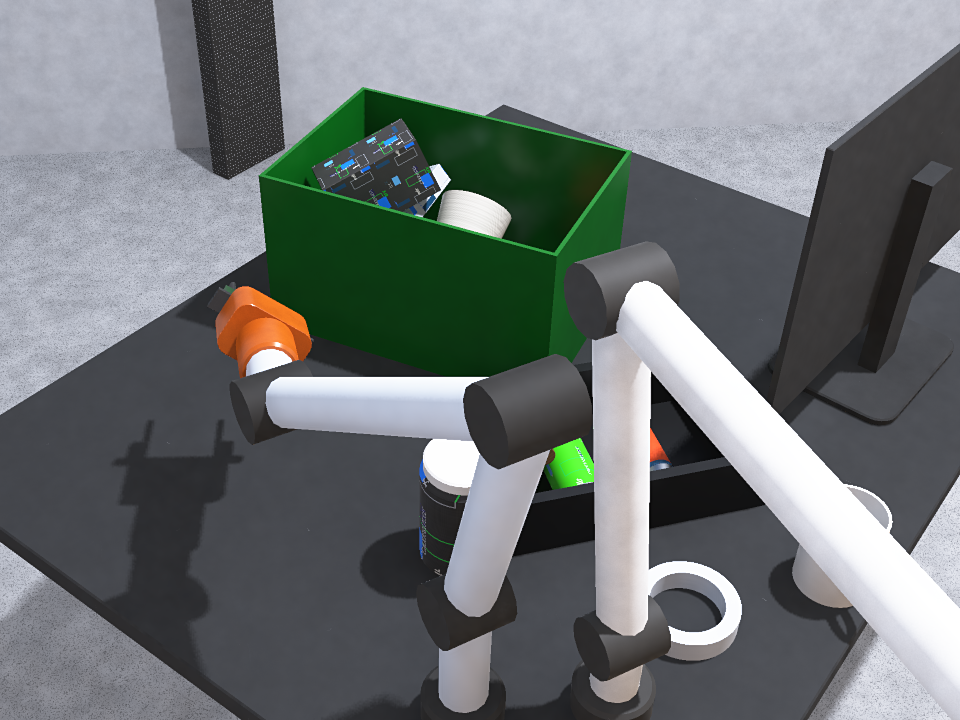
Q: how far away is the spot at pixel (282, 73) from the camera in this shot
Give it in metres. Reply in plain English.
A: Approximately 3.3 meters.
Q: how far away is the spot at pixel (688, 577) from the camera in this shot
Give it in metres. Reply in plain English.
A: Approximately 1.2 meters.
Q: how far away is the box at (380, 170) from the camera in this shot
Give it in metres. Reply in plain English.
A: Approximately 1.5 meters.
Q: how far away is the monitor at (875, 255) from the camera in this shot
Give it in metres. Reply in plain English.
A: Approximately 1.4 meters.
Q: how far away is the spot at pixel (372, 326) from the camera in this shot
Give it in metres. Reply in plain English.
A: Approximately 1.5 meters.
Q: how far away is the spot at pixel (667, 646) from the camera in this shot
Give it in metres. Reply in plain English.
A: Approximately 1.1 meters.
